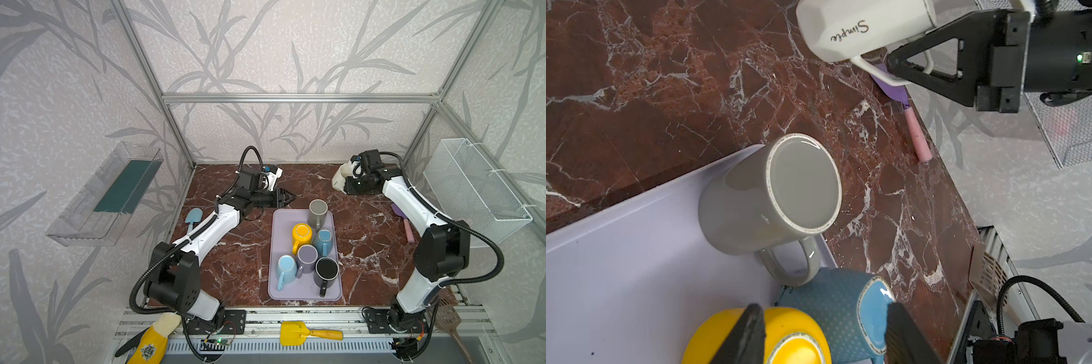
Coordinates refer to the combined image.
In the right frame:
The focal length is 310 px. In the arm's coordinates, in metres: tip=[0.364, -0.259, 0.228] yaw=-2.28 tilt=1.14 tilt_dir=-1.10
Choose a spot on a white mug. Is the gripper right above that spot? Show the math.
White mug: at (864, 1)
Where the gripper would land: (640, 334)
Offset right in the picture: about 0.059 m
Offset up in the picture: about 0.211 m
Picture right, in the arm's axes = (cos(yaw), sin(yaw)) = (cos(-2.28), sin(-2.28)) = (-0.651, -0.759)
Picture up, in the arm's axes = (-sin(yaw), cos(yaw)) = (0.759, -0.651)
Move = offset right * picture right + offset up * picture up = 0.059 * (-0.651, -0.759) + 0.211 * (0.759, -0.651) = (0.122, -0.182) m
Target = tip + move = (0.364, -0.259) + (0.122, -0.182) = (0.486, -0.441) m
Distance to move = sqrt(0.122^2 + (-0.182)^2) = 0.219 m
Lined up (within 0.02 m)? 0.219 >= 0.02, so no
